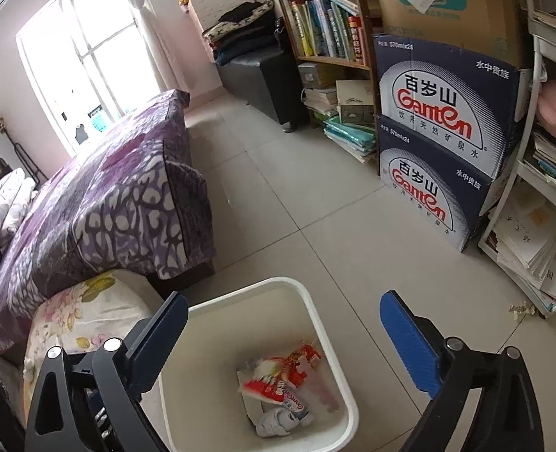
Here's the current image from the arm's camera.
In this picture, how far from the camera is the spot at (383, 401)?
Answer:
34.6 centimeters
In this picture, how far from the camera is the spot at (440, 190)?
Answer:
47.5 centimeters
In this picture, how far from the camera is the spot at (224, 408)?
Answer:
32.5 centimeters
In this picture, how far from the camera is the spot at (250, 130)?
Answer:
126.4 centimeters
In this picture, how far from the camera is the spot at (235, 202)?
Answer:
86.5 centimeters
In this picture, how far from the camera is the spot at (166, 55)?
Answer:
158.5 centimeters
